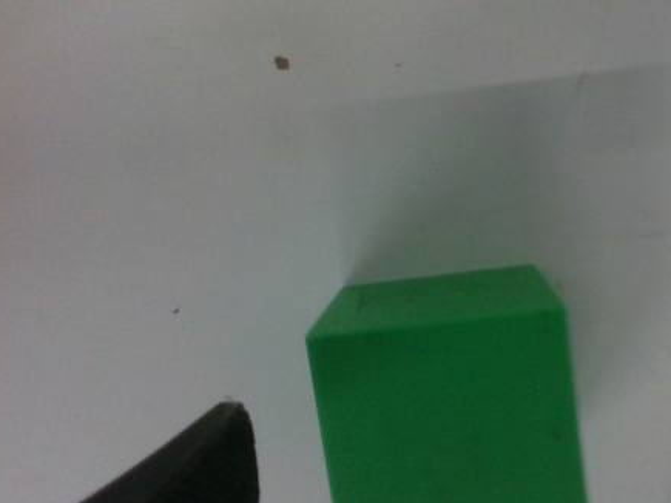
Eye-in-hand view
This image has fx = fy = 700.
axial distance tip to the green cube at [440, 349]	1.6 centimetres.
